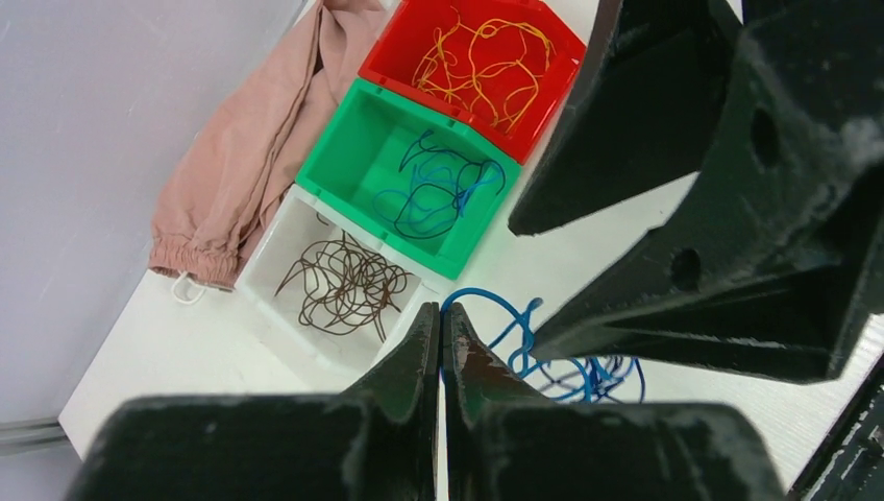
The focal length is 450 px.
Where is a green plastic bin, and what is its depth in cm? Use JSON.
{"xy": [378, 122], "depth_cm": 47.8}
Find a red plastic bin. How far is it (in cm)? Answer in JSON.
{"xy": [391, 65], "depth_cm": 45.3}
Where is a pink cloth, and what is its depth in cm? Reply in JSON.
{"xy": [241, 164], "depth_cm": 49.2}
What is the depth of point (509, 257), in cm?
42.3
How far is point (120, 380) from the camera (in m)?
0.597
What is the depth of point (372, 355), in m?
0.434
